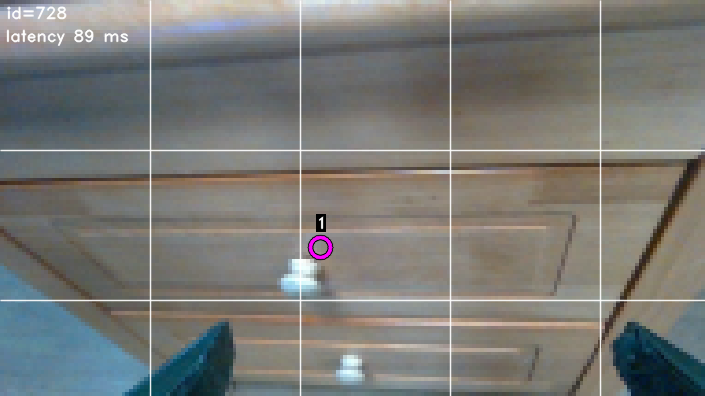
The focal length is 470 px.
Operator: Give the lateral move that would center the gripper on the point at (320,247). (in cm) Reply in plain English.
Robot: Estimate: 4.1 cm left.
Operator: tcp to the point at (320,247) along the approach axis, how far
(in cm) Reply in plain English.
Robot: Close to 14.3 cm.
